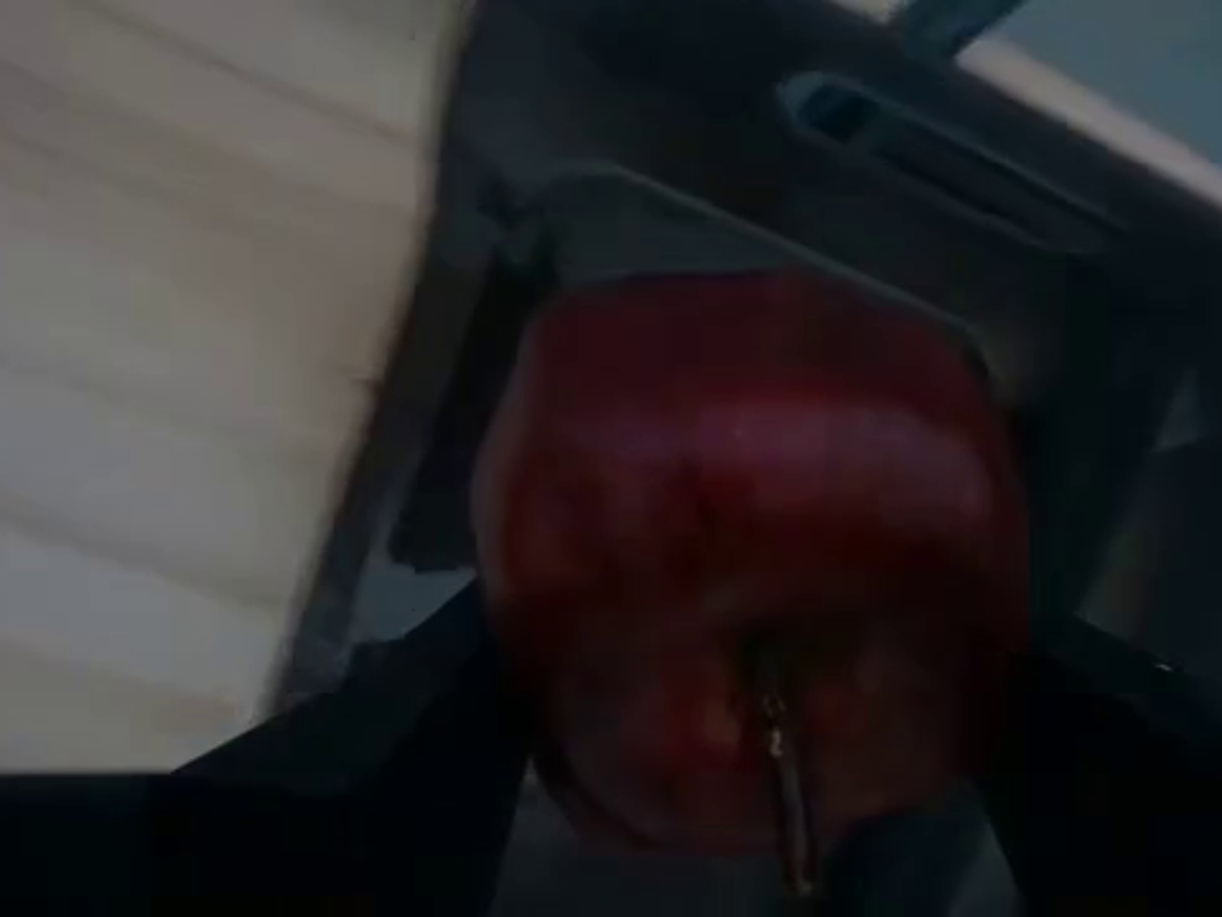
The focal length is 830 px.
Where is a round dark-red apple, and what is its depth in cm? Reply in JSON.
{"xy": [747, 497], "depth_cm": 6.9}
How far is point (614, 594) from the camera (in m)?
0.07
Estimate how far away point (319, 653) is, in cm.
16.9
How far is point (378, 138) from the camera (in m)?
0.16
